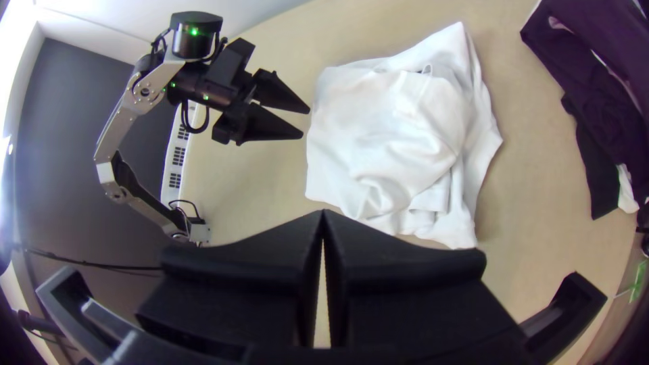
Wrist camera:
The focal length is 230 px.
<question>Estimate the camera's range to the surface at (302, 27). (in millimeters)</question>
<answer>502</answer>
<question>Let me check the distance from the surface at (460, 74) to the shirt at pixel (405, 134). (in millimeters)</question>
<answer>110</answer>
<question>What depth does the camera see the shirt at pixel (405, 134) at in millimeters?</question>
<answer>272</answer>
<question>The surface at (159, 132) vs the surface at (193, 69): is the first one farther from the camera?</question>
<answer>yes</answer>
